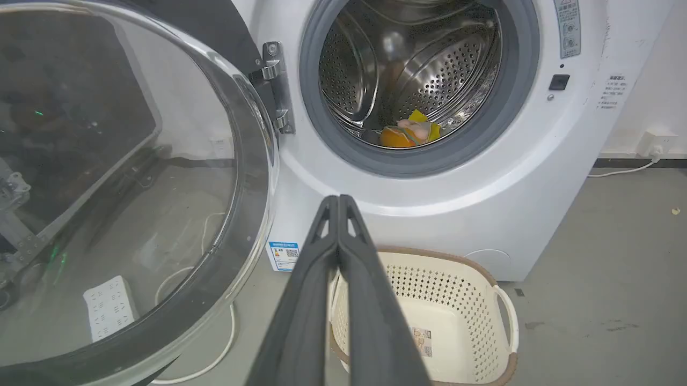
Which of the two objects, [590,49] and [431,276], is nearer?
[590,49]

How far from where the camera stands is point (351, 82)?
0.756 m

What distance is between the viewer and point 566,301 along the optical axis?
0.588 metres

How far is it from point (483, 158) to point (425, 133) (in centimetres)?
22.3

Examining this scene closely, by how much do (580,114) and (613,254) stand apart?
576 millimetres

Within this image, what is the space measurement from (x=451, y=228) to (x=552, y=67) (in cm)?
31.3

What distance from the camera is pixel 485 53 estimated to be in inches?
25.18

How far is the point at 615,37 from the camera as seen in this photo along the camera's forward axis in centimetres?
30.4

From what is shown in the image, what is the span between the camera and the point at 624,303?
0.568 meters

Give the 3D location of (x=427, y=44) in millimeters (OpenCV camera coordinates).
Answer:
(226, -378, 682)

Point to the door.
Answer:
(124,188)

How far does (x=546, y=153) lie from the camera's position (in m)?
0.410

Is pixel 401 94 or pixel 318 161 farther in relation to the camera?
pixel 401 94

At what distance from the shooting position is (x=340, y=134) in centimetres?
45.1

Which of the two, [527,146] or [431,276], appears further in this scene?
[431,276]

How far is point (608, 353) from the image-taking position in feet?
1.616

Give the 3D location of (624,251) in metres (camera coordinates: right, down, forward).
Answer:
(0.776, 0.175, 0.678)

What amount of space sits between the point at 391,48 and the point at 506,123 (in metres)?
0.414
